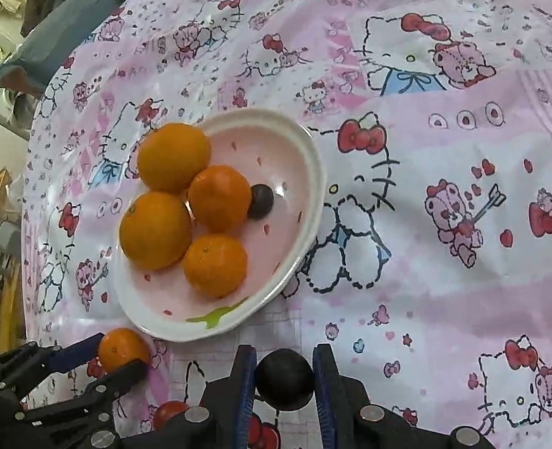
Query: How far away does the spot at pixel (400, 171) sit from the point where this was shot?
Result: 18.8 cm
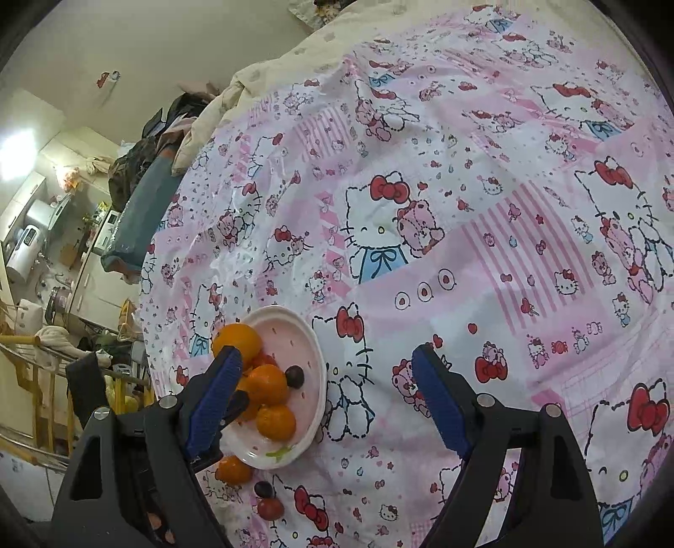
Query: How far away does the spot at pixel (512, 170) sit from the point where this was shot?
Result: 16.9 cm
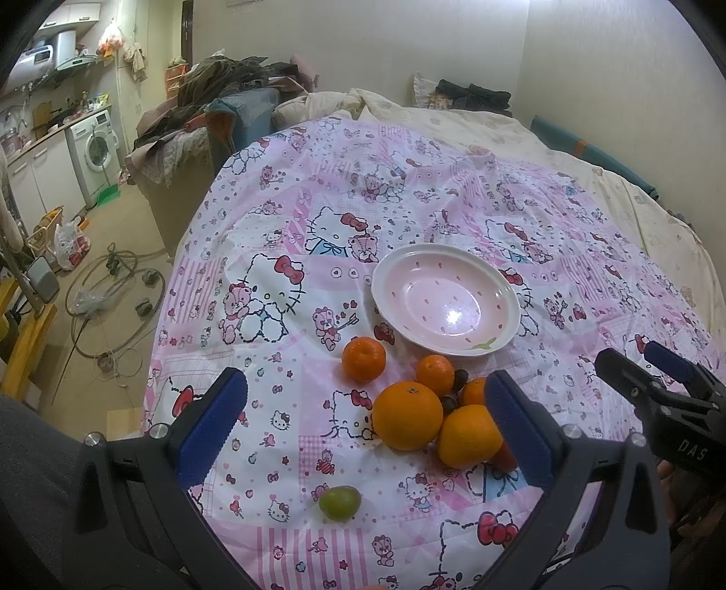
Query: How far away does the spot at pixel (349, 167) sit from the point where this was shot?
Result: 54.7 cm
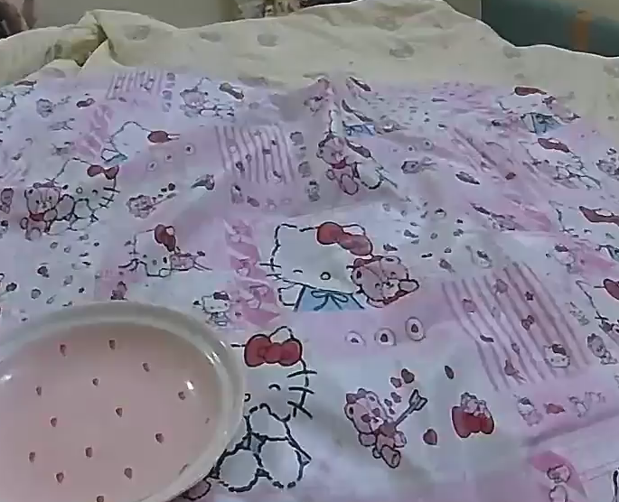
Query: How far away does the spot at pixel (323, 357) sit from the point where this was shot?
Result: 35.7 cm
